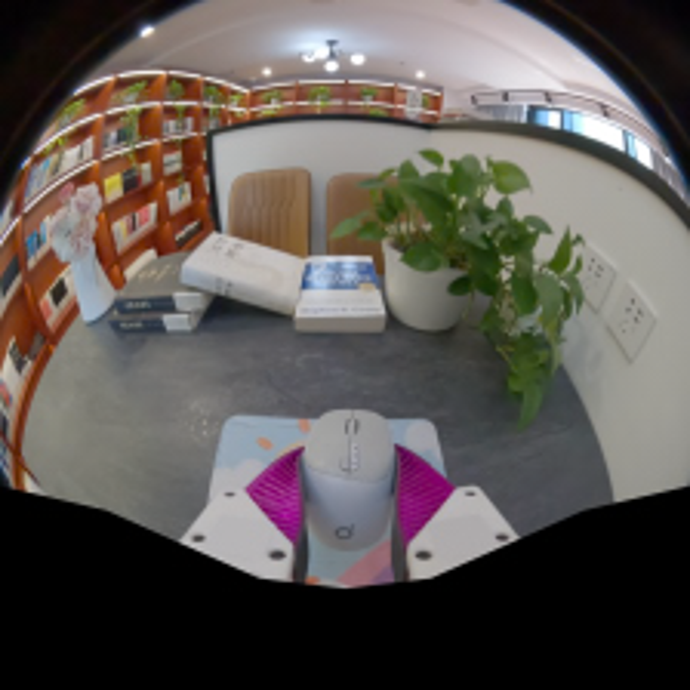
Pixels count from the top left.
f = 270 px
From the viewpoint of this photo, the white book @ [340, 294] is 449 millimeters away.
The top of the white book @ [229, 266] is 105 millimeters above the tabletop.
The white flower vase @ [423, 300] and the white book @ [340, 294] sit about 141 millimeters from each other.
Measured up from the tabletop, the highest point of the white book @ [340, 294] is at 33 millimeters.
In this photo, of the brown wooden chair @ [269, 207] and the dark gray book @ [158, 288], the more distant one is the brown wooden chair.
